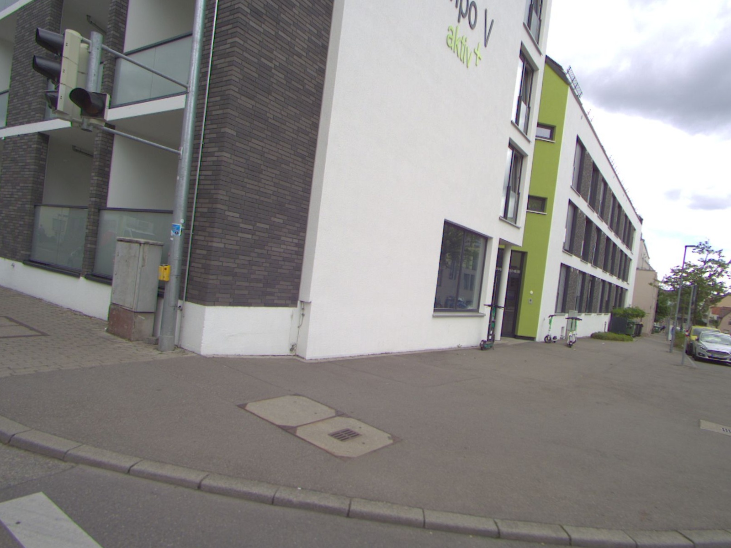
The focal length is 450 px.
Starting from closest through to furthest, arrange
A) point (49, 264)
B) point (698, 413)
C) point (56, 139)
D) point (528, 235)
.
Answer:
point (698, 413)
point (49, 264)
point (56, 139)
point (528, 235)

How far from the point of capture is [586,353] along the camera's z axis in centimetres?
1593

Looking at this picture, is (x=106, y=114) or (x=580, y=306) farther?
(x=580, y=306)

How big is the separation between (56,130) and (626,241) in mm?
40301

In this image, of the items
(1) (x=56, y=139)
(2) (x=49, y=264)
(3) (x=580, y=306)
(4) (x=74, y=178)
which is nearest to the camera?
(2) (x=49, y=264)

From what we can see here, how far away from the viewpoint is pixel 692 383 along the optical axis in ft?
38.7

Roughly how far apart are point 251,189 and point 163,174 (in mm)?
3678

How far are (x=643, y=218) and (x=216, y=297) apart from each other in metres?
52.1

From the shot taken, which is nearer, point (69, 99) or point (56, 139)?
point (69, 99)

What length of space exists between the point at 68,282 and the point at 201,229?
4.11 meters

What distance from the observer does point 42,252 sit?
9.89m

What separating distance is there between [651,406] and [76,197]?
1340 centimetres

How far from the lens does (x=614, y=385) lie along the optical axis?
374 inches

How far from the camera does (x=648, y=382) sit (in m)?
10.8

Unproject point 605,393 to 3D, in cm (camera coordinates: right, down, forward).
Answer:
(463, 221, 834)

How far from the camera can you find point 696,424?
22.4 feet

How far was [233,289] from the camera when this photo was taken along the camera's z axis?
6478 mm

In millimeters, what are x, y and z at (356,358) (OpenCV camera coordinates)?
(-161, 1491, 8207)

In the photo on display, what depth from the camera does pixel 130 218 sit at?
26.5 ft

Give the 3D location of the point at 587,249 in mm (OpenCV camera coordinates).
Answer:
(13013, -1390, 25607)

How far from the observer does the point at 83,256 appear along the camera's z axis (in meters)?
8.38

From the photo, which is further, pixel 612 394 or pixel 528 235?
pixel 528 235

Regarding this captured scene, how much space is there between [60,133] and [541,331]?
17.3 m
